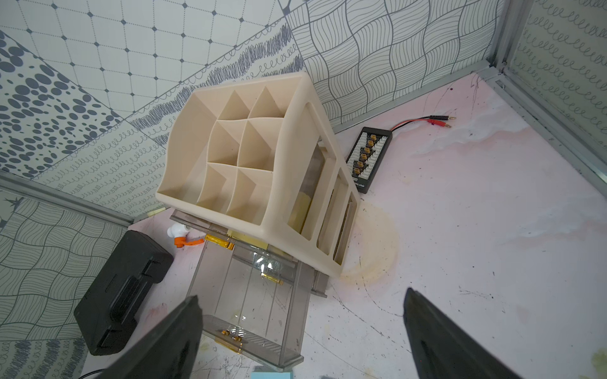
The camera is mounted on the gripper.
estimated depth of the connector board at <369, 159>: 45.4 cm
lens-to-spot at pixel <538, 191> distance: 32.4 cm
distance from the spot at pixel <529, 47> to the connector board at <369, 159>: 36.7 cm
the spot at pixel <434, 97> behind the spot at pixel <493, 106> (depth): 6.3 cm
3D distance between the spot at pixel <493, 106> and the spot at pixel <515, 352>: 38.3 cm
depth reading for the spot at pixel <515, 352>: 26.3 cm
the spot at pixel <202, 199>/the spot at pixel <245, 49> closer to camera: the spot at pixel <202, 199>
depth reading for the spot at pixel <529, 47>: 41.8 cm
